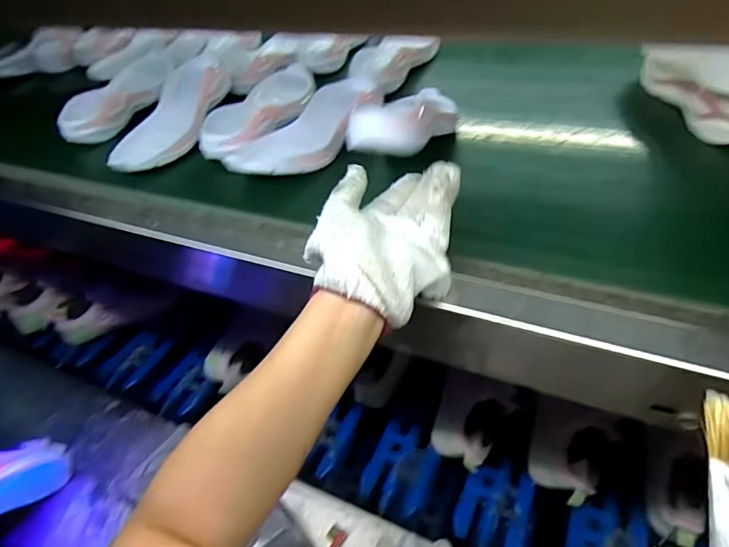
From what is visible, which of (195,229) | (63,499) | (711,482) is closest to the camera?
(711,482)

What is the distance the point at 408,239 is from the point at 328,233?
6.3 centimetres

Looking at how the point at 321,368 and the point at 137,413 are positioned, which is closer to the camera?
the point at 321,368

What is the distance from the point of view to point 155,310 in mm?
1013

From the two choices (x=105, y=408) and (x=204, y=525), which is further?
(x=105, y=408)

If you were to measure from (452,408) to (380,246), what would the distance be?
0.457m

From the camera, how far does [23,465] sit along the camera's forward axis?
69.1cm

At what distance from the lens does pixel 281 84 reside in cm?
71.3

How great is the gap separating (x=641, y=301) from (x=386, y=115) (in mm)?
278

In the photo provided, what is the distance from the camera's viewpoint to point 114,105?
2.324 feet

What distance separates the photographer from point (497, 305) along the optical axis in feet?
1.236

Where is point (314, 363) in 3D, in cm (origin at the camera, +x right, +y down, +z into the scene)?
(-3.4, 6.1, 32.5)

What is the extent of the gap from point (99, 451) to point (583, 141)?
840mm

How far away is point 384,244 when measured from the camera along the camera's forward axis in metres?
0.361

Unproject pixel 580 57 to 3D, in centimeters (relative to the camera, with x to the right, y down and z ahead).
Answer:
(32.0, -32.0, 71.2)

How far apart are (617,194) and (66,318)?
974mm

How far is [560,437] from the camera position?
67.2 centimetres

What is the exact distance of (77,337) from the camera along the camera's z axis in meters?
0.961

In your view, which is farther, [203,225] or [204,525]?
[203,225]

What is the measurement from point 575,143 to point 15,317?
1.082 metres

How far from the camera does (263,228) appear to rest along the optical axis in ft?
1.603

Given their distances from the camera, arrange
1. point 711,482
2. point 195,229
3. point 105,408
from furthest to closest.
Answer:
point 105,408 > point 195,229 > point 711,482

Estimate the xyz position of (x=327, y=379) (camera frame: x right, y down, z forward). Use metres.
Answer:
(-0.026, 0.073, 0.328)
